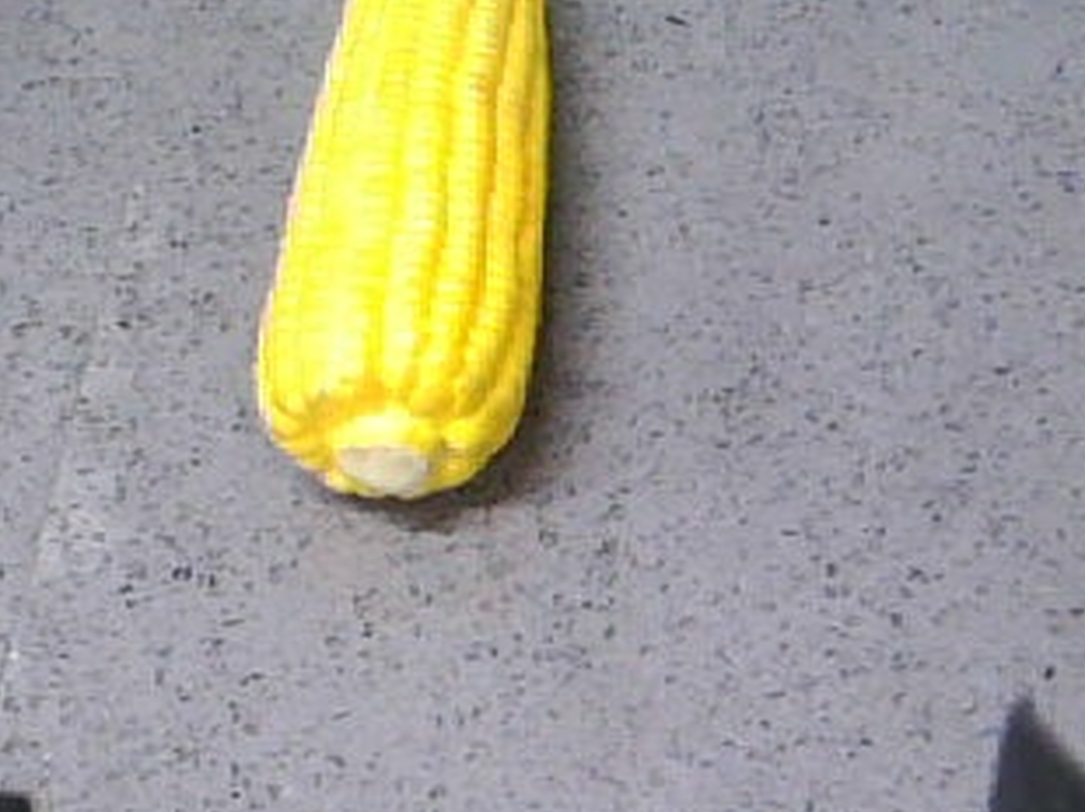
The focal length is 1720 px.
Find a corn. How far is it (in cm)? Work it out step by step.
Location: (418, 180)
Opposite edges: (306, 146), (548, 204)
Apparent size = sqrt((548 - 306)^2 + (204 - 146)^2) = 249 px
True size ≈ 4.9 cm
Distance = focal length * true size / apparent size = 1720 * 4.9 / 249 = 33.8 cm
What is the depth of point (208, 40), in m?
0.423
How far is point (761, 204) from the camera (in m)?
0.379
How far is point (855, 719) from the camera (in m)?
0.300
